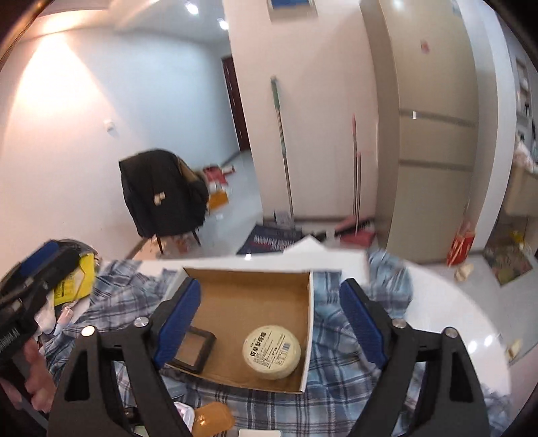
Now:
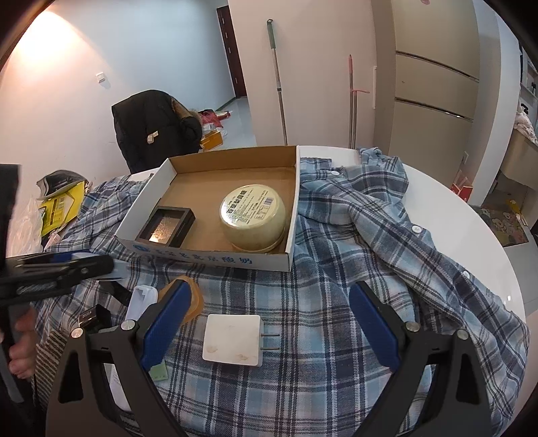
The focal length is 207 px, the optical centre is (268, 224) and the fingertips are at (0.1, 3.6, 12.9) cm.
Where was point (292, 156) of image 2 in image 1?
[306, 280]
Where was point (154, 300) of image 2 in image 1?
[192, 419]
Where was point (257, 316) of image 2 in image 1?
[278, 431]
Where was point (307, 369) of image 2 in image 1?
out of view
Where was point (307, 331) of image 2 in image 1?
out of view
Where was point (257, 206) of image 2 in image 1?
[276, 351]
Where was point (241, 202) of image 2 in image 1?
[262, 345]
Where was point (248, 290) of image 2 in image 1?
[270, 410]
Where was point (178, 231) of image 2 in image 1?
[203, 355]
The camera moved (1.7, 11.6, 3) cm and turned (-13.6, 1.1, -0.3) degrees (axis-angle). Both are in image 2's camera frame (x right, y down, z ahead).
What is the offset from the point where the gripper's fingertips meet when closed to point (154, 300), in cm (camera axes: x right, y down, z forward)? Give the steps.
Match in image 1: (192, 419)
Lens distortion: too large to triangulate
Depth ≈ 17.0 cm
Right of the camera ≈ -11.1 cm
Down from the camera ≈ 7.4 cm
Offset = (right, down, depth) - fingertips = (-11.1, 7.4, 17.0) - (0.1, 3.6, 12.9) = (-11.2, 3.8, 4.1) cm
Is that point where the fingertips would close? no
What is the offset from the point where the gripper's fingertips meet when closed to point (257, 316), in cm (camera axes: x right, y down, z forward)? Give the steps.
Match in image 1: (278, 431)
Lens distortion: too large to triangulate
Depth ≈ 16.4 cm
Right of the camera ≈ -0.9 cm
Down from the camera ≈ 7.8 cm
Offset = (right, down, depth) - fingertips = (-0.9, 7.8, 16.4) - (0.1, 3.6, 12.9) = (-1.0, 4.2, 3.5) cm
Is that point where the fingertips would close? no
